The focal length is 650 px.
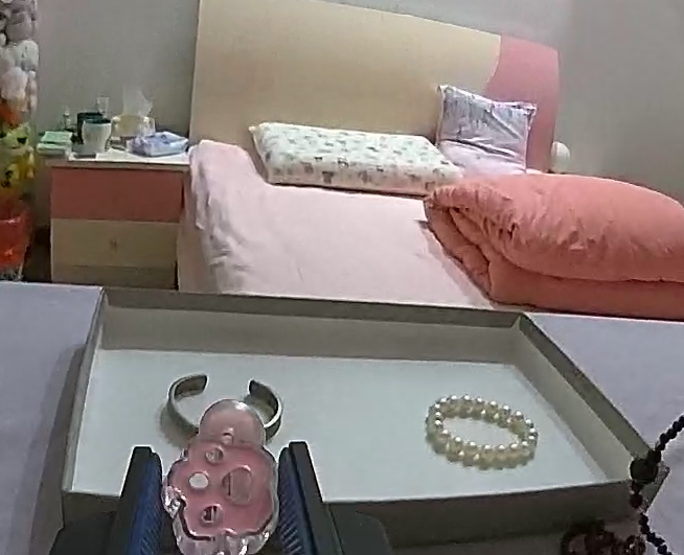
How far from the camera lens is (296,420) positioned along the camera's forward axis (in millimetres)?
369

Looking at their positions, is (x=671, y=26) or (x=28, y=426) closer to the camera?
(x=28, y=426)

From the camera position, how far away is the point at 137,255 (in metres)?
2.029

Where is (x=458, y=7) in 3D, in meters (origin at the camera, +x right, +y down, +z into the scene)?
(0.487, -1.041, 2.345)

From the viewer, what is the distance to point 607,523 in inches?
12.84

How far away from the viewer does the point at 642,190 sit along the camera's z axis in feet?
5.245

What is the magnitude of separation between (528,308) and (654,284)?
1.148 ft

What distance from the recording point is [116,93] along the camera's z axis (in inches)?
83.43

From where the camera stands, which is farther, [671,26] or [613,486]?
[671,26]

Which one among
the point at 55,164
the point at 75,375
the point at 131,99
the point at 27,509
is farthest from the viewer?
the point at 131,99

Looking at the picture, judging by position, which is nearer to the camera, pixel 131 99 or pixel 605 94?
pixel 131 99

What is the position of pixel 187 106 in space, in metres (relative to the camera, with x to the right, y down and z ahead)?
(-0.537, -0.620, 2.213)

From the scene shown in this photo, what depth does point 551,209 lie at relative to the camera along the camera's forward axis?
55.34 inches

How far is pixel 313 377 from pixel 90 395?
14.3 cm

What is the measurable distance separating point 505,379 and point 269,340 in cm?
17.6

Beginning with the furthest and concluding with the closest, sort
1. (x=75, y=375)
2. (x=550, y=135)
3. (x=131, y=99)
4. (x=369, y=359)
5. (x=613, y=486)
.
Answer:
1. (x=550, y=135)
2. (x=131, y=99)
3. (x=369, y=359)
4. (x=75, y=375)
5. (x=613, y=486)

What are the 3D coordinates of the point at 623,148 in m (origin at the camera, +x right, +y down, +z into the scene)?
(1.341, -0.598, 2.791)

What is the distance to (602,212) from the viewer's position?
4.693ft

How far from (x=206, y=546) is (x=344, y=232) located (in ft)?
5.006

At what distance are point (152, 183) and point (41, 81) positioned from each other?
0.608 m

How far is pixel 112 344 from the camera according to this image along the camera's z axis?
1.326ft

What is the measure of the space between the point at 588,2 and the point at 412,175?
1315mm

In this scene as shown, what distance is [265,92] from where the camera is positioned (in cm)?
221.1
